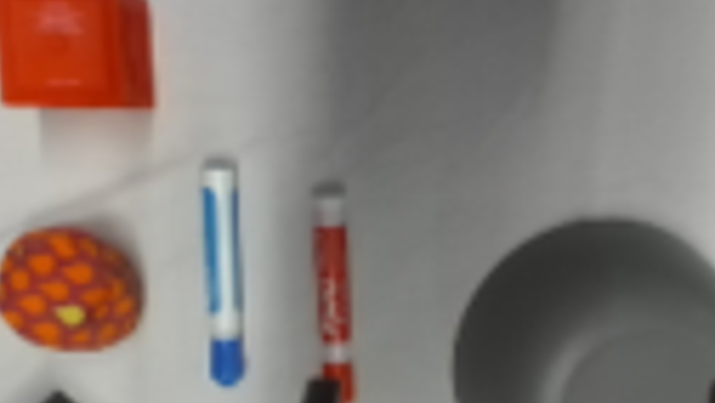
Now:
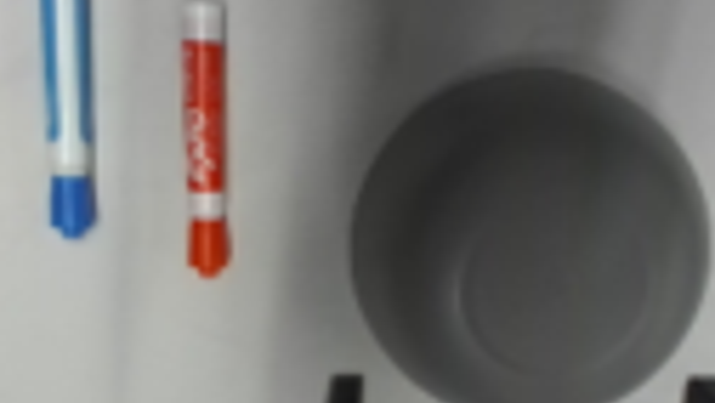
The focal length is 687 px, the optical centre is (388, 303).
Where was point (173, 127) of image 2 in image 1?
[306, 291]
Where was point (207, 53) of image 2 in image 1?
[335, 235]
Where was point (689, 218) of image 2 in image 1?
out of view
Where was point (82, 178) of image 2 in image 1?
[235, 339]
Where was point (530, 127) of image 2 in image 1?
[602, 278]
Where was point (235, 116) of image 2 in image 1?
[354, 277]
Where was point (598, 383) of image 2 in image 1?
out of view
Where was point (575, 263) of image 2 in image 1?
[649, 385]
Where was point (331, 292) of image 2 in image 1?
out of view
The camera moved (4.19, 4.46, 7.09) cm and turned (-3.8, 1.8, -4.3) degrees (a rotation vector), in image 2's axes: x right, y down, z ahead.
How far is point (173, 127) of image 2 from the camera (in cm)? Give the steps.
In image 1: (306, 291)
Lens distortion: small
With the camera's turn undone = (306, 291) rotated by (3.8, -1.8, 4.3) degrees = (287, 238)
Shift in x = 287 - 173 = 114 px
Pixels from centre = 287 - 388 = -101 px
Depth = (focal length * move right - pixels from centre * move ahead) / shift = (687 * 4.19 - (-101) * 7.09) / 114 = (2878.53 - (-716.09)) / 114 = 3594.62 / 114 = 31.5 cm
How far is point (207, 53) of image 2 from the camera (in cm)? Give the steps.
In image 1: (335, 235)
Lens distortion: small
With the camera's turn undone = (335, 235) rotated by (3.8, -1.8, 4.3) degrees = (320, 184)
Shift in y = 184 - 53 = 131 px
Pixels from centre = 184 - 303 = -119 px
Depth = (focal length * move down - pixels from centre * move ahead) / shift = (687 * 4.46 - (-119) * 7.09) / 131 = (3064.02 - (-843.71)) / 131 = 3907.73 / 131 = 29.8 cm
